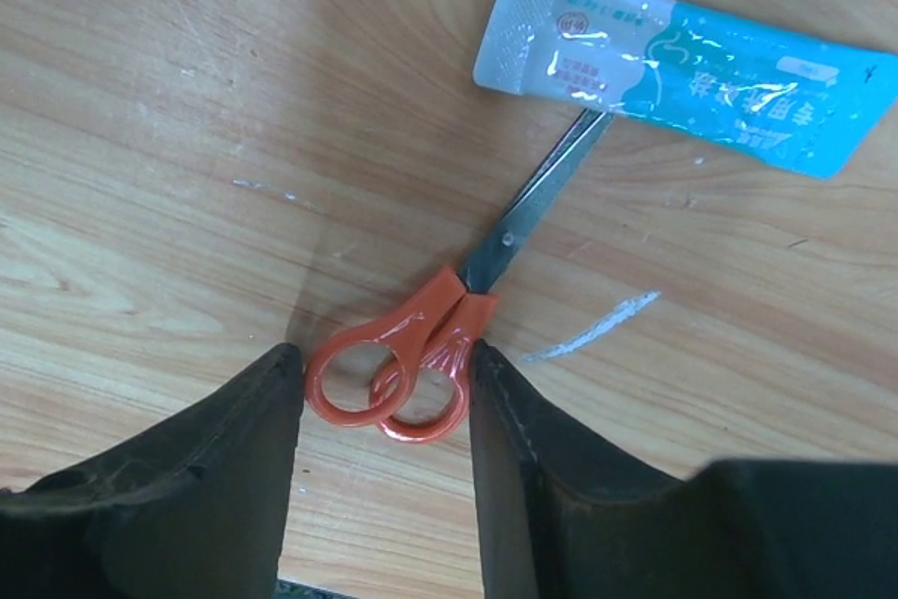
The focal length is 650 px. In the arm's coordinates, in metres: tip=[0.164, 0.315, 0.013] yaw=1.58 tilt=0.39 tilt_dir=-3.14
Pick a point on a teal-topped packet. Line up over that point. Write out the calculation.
Teal-topped packet: at (615, 50)
Going straight down, the gripper lands at: (378, 356)
Gap right in the picture ≈ 0.044 m
Gap up in the picture ≈ 0.069 m
Picture right, in the arm's axes = (cos(yaw), sin(yaw)) = (cos(1.58), sin(1.58)) = (-0.009, 1.000)
Picture up, in the arm's axes = (-sin(yaw), cos(yaw)) = (-1.000, -0.009)
Move = gap right × picture right + gap up × picture up = 0.044 × (-0.009, 1.000) + 0.069 × (-1.000, -0.009) = (-0.069, 0.043) m
New position = tip + move = (0.164, 0.315) + (-0.069, 0.043) = (0.095, 0.358) m
Length of the move = √((-0.069)² + 0.043²) = 0.081 m
Lined up before the move (within 0.02 m)? 0.081 ≥ 0.02, so no
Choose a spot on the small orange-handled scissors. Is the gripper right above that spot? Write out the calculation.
Small orange-handled scissors: at (430, 330)
Going straight down, the gripper lands at: (378, 356)
Gap right in the picture ≈ 0.012 m
Gap up in the picture ≈ 0.009 m
Picture right, in the arm's axes = (cos(yaw), sin(yaw)) = (cos(1.58), sin(1.58)) = (-0.009, 1.000)
Picture up, in the arm's axes = (-sin(yaw), cos(yaw)) = (-1.000, -0.009)
Move = gap right × picture right + gap up × picture up = 0.012 × (-0.009, 1.000) + 0.009 × (-1.000, -0.009) = (-0.009, 0.012) m
New position = tip + move = (0.164, 0.315) + (-0.009, 0.012) = (0.155, 0.327) m
Length of the move = √((-0.009)² + 0.012²) = 0.015 m
Lined up (within 0.02 m)? 0.015 < 0.02, so yes
